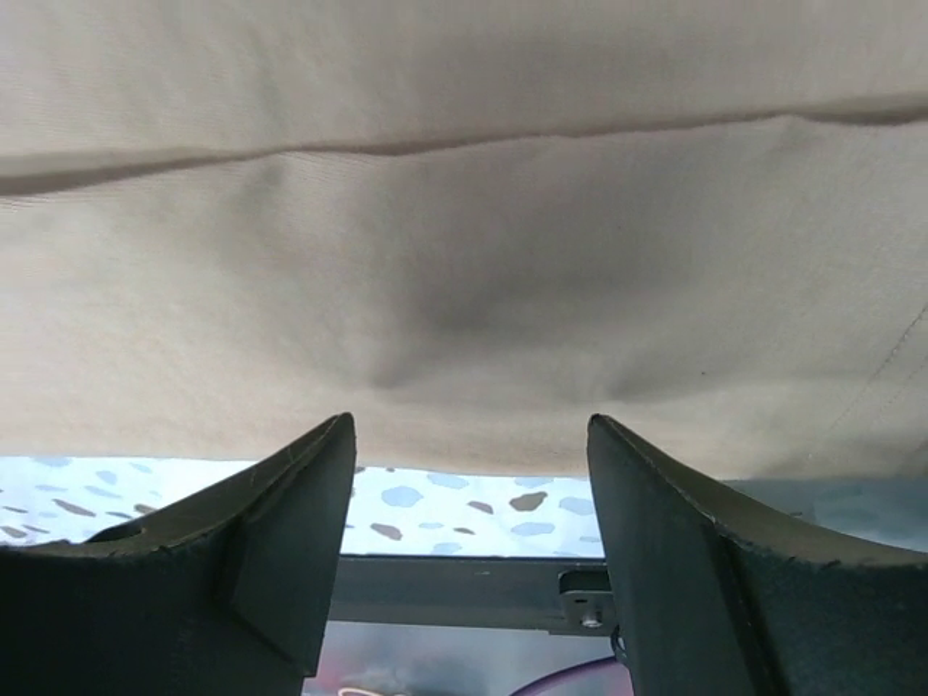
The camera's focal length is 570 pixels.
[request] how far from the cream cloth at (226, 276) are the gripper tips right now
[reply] 70 millimetres
